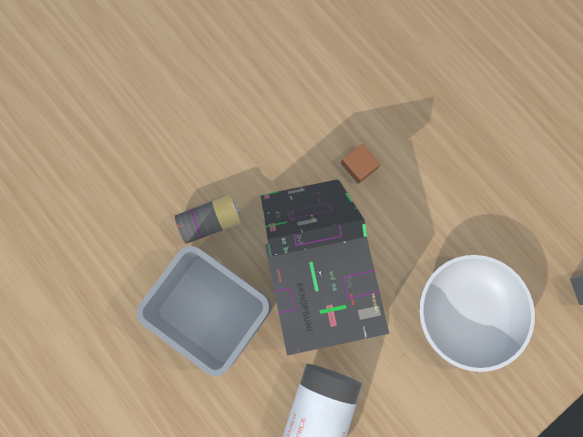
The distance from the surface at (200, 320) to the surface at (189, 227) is 7.9 cm.
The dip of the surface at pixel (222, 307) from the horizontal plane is 0 degrees.
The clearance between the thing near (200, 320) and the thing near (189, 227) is 0.9 cm.
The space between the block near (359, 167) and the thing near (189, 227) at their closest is 9.8 cm.
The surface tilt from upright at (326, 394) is 82 degrees.
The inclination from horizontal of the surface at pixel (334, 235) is 32 degrees.
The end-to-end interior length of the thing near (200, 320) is 7.3 cm.
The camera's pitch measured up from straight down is 9 degrees.
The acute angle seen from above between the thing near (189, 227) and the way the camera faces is 69 degrees.
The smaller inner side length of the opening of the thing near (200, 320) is 6.1 cm.
